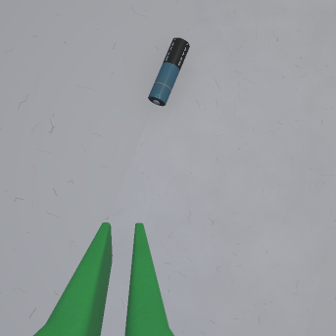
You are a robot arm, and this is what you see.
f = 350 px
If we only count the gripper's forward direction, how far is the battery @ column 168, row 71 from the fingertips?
9.6in or so.
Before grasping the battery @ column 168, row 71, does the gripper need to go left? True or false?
False
